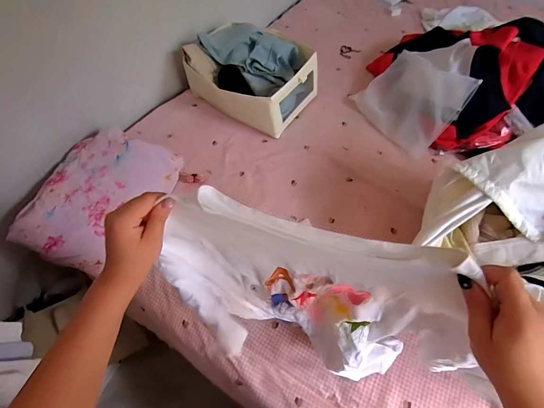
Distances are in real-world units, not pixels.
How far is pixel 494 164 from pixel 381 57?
79.5 centimetres

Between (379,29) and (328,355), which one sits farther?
(379,29)

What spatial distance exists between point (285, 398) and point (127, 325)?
0.750m

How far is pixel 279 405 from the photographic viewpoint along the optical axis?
2.240 feet

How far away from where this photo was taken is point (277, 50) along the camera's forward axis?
1106 mm

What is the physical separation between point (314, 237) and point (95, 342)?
242 millimetres

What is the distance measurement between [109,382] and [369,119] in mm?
1299

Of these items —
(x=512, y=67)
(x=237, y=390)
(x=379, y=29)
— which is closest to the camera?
(x=237, y=390)

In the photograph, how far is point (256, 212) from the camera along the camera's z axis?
1.081 ft

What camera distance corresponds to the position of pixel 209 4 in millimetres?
1308

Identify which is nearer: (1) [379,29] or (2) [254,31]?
(2) [254,31]

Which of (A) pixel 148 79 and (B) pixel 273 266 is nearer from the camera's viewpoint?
(B) pixel 273 266

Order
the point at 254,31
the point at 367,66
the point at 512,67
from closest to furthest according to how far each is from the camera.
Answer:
the point at 512,67 → the point at 254,31 → the point at 367,66

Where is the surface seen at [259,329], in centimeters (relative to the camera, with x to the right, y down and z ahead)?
(-2.9, 29.0, 74.3)

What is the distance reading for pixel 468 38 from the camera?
42.62 inches

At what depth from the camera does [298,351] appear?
72.0 cm

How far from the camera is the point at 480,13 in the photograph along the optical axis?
1.378 m

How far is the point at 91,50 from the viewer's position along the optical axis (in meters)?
0.935

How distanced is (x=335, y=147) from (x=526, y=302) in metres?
0.854

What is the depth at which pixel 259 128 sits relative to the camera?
106.0 centimetres

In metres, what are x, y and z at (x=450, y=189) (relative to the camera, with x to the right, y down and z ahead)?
(0.379, -0.031, 0.683)

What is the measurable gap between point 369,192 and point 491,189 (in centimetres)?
35.2

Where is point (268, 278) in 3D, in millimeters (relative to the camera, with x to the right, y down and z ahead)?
(-4, 99, 429)
